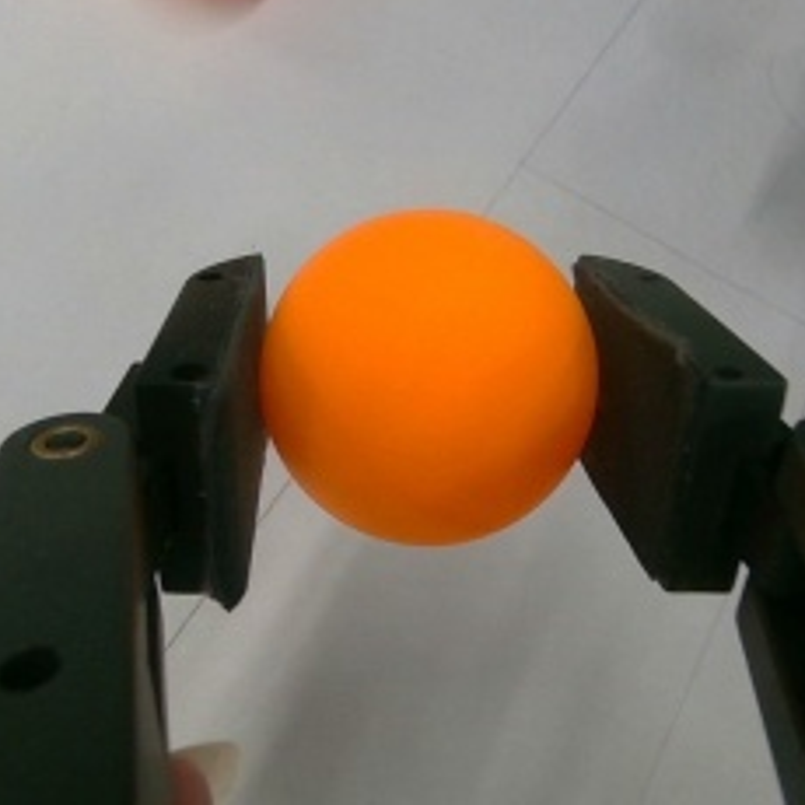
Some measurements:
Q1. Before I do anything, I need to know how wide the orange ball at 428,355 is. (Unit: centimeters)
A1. Approx. 4.1 cm.

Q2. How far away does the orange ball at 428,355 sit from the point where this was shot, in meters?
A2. Approx. 0.083 m.

